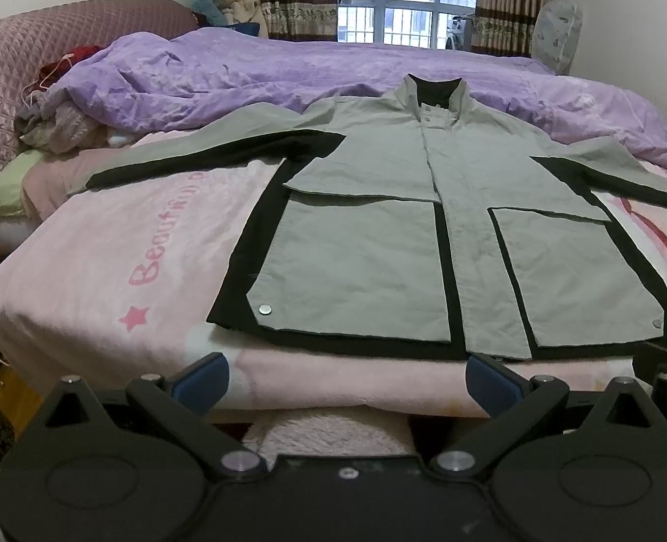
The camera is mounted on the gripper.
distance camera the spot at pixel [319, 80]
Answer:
The camera is 90.7cm from the spot at pixel [319, 80].
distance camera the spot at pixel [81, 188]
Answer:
The camera is 55.4cm from the spot at pixel [81, 188].
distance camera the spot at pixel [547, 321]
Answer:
The camera is 29.9cm from the spot at pixel [547, 321].
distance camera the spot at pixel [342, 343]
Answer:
The camera is 29.4cm from the spot at pixel [342, 343].
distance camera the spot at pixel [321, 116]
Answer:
The camera is 69.4cm from the spot at pixel [321, 116].
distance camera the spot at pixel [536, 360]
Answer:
The camera is 27.1cm from the spot at pixel [536, 360].
